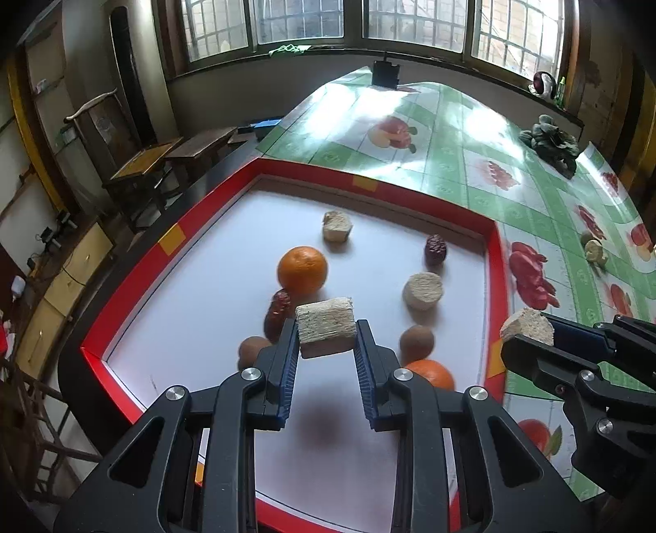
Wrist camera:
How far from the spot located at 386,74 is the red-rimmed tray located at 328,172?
About 37.9 centimeters, straight-line.
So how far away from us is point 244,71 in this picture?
Roughly 114.5 centimeters.
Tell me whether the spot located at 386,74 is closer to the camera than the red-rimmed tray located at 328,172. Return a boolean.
False
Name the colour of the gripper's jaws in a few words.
Mostly black or dark grey
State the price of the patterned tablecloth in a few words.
Can't tell from the photo
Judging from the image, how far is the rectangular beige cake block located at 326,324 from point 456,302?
Around 11.8 centimeters.
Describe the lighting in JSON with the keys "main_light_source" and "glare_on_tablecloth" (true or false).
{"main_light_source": "windows in the background", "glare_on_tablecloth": true}
